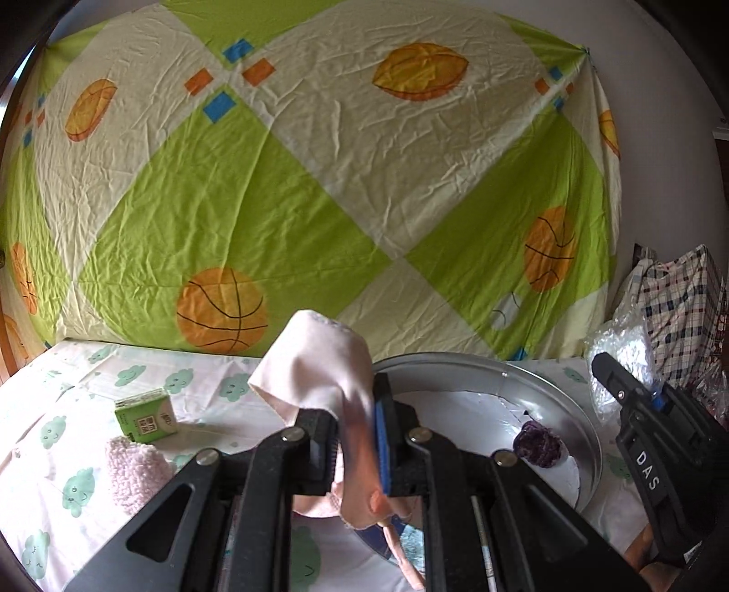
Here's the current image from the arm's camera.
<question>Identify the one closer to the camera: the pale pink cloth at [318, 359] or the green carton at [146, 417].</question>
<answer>pale pink cloth</answer>
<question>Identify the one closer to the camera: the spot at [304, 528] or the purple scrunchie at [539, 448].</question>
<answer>spot at [304, 528]</answer>
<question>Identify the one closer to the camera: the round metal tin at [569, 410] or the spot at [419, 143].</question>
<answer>round metal tin at [569, 410]</answer>
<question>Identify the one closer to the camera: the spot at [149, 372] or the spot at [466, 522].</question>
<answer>spot at [466, 522]</answer>
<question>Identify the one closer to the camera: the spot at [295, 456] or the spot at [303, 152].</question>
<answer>spot at [295, 456]</answer>
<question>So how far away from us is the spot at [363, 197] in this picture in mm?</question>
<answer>338</answer>
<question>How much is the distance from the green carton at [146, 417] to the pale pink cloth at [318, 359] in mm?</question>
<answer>242</answer>
